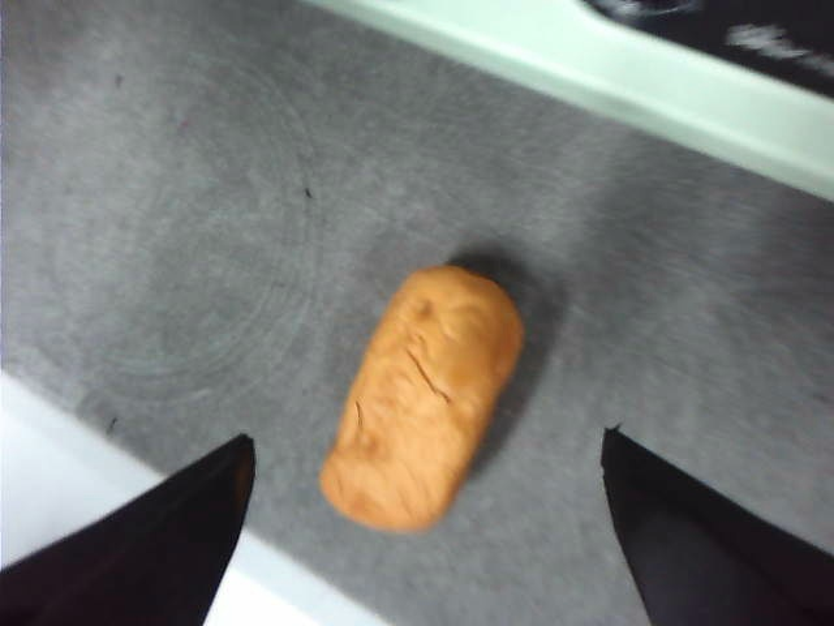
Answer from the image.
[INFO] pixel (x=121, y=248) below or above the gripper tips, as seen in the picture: above
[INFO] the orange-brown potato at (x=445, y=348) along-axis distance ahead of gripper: 0.062 meters
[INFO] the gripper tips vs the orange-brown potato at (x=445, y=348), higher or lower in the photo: lower
